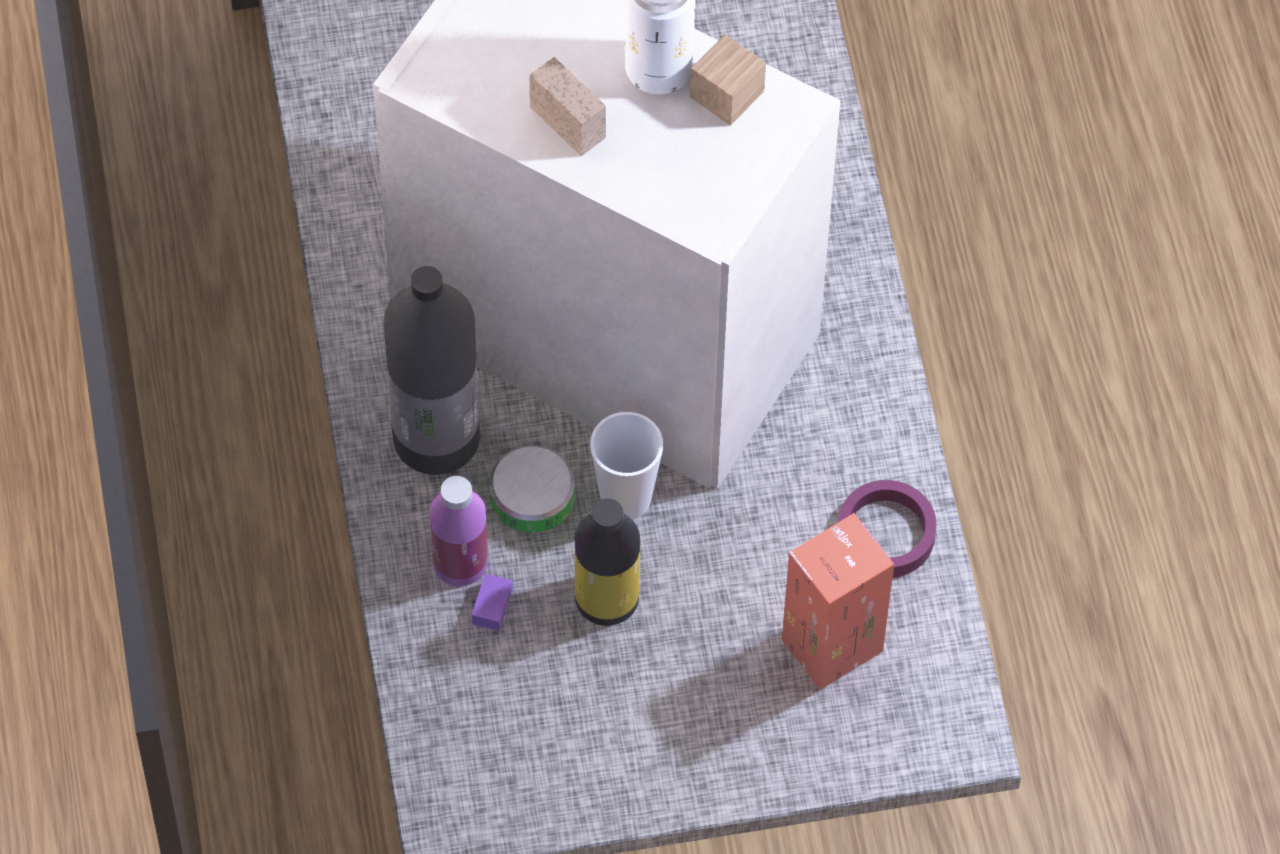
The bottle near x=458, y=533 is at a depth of 4.4 meters.
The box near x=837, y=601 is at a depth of 4.3 meters.
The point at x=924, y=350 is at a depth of 5.7 meters.
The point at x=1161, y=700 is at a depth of 5.5 meters.
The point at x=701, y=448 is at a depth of 4.5 meters.
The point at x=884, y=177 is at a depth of 5.8 meters.
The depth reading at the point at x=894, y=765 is 4.4 meters.
